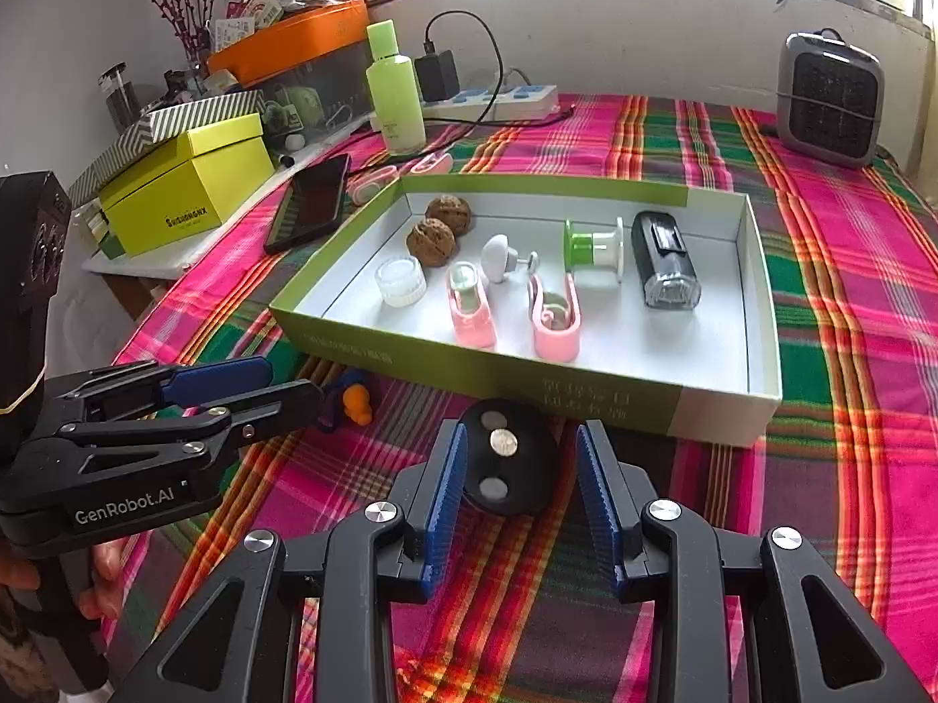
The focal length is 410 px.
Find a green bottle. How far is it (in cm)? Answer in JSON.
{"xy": [391, 77], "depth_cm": 35.6}
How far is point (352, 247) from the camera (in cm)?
25.1
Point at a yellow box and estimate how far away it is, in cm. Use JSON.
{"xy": [182, 189], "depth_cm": 36.0}
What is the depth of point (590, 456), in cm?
10.0
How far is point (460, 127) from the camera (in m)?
0.456
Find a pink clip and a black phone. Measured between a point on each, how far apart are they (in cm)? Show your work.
Pink clip: pixel (555, 316), depth ≈ 19.2 cm
Black phone: pixel (309, 210), depth ≈ 33.5 cm
Difference across the image ≈ 23.2 cm
Depth difference = 33.5 - 19.2 = 14.3 cm
Distance = sqrt(difference across the image^2 + depth difference^2) = sqrt(23.2^2 + 14.3^2) = 27.3 cm
